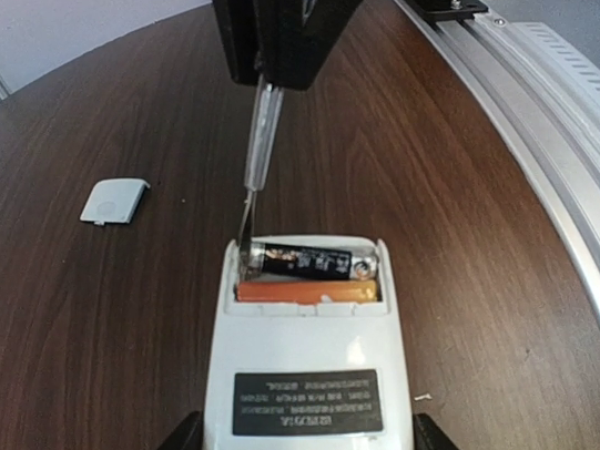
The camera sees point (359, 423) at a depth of 8.0 centimetres.
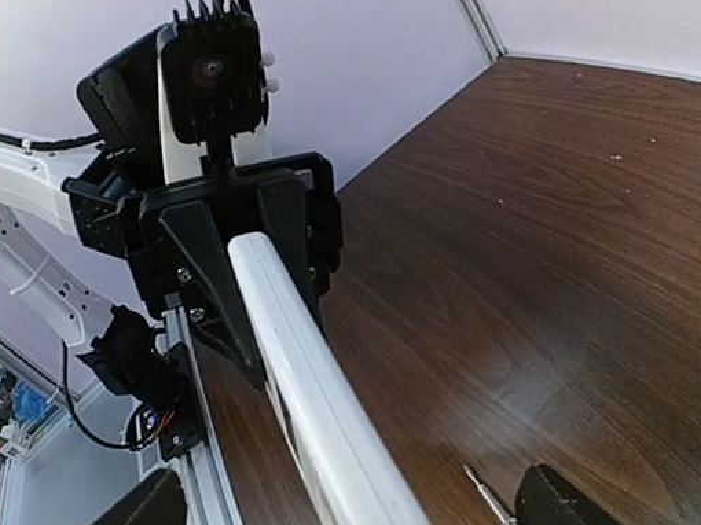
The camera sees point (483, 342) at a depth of 38.8 centimetres.
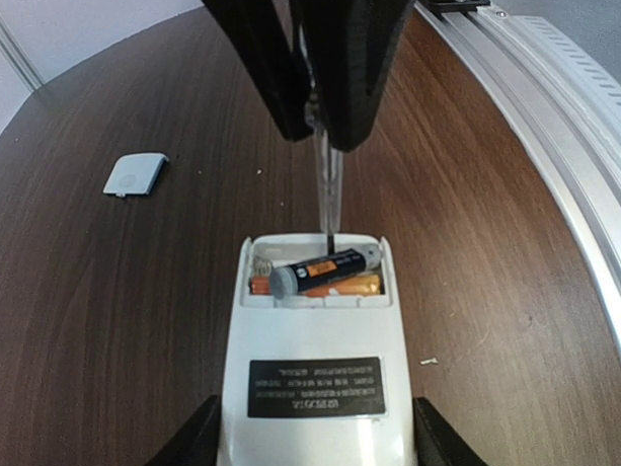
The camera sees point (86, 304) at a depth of 17.0 centimetres.
